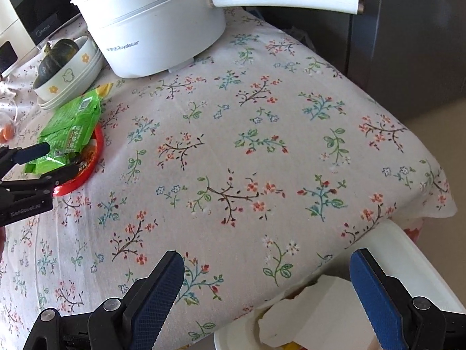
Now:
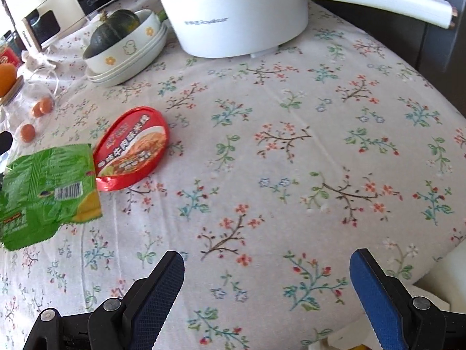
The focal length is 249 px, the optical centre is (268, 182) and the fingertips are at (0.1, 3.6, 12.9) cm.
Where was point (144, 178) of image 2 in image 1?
[76, 193]
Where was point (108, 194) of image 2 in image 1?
[53, 210]
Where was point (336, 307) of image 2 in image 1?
[213, 302]
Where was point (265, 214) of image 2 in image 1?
[159, 218]
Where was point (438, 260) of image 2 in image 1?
[326, 257]
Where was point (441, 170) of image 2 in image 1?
[337, 162]
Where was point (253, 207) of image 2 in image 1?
[150, 213]
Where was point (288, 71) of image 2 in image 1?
[196, 82]
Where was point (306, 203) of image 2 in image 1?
[191, 206]
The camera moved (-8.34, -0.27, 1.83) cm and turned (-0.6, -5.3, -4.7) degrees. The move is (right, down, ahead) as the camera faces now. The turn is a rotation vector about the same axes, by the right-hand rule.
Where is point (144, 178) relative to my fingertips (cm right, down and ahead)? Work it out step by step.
Match in image 1: (76, 193)
Lens distortion: too large to triangulate
Estimated depth ~ 24.7 cm
Right of the camera ~ -13.5 cm
Down from the camera ~ -0.4 cm
From the fingertips = (right, down, depth) - fingertips = (-13.5, -0.4, 24.7) - (0.1, 3.6, 12.9) = (-13.6, -4.0, 11.8) cm
Would closing now pinch that exact spot? no
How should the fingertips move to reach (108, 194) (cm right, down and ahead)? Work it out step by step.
Match in image 1: (53, 210)
Lens distortion: too large to triangulate
Estimated depth ~ 24.5 cm
Right of the camera ~ -18.6 cm
Down from the camera ~ 1.5 cm
From the fingertips = (right, down, depth) - fingertips = (-18.6, 1.5, 24.5) - (0.1, 3.6, 12.9) = (-18.7, -2.1, 11.6) cm
Would closing now pinch that exact spot? no
